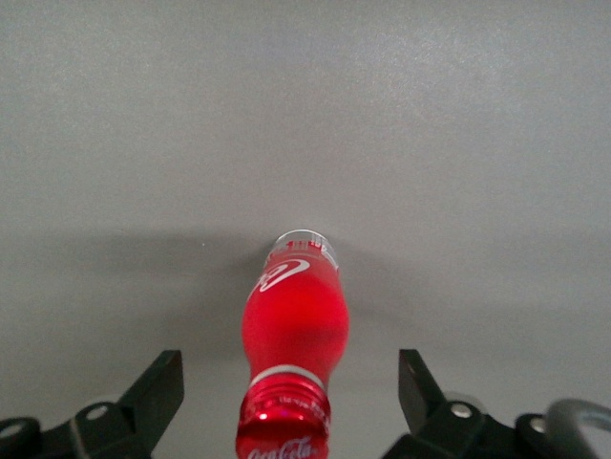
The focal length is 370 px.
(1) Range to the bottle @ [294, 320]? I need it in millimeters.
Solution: 154 millimeters
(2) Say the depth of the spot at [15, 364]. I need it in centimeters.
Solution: 29.6 centimeters
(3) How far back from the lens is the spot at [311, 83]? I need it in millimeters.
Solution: 265 millimeters
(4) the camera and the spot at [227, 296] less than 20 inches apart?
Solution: yes
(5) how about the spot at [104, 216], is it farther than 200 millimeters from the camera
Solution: yes
